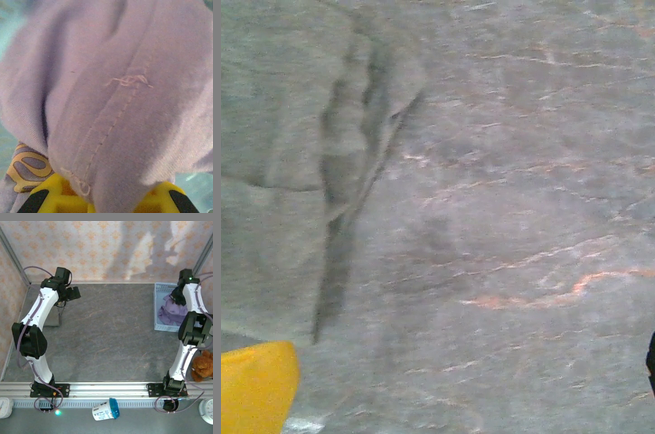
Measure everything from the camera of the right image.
Query: How far should you strafe to line up with the olive-grey garment located at (263, 181)?
Result: 13.2 cm to the left
Query: How far does the hand need to go straight ahead to be even with the olive-grey garment located at (263, 181)?
Result: 14.1 cm
